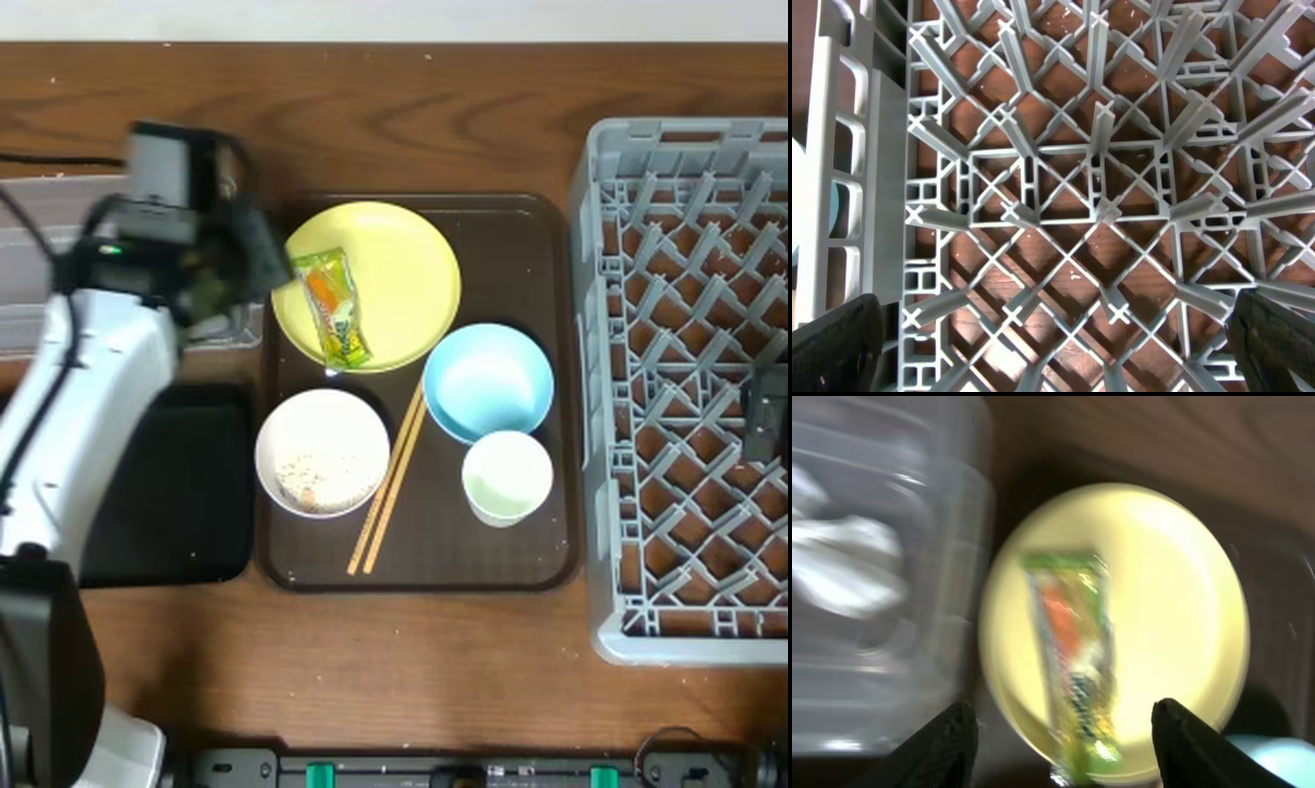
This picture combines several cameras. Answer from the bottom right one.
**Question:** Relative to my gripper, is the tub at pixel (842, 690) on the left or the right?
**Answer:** Left

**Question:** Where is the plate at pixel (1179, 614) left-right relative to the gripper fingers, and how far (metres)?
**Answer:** 0.086 metres to the right

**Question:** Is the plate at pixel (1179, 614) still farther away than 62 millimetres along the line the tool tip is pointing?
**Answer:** Yes

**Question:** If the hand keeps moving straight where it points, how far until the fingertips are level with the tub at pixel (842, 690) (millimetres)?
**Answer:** 79 millimetres

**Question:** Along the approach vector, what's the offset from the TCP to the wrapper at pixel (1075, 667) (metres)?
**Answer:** 0.112 metres

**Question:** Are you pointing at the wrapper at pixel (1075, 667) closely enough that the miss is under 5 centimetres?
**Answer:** No

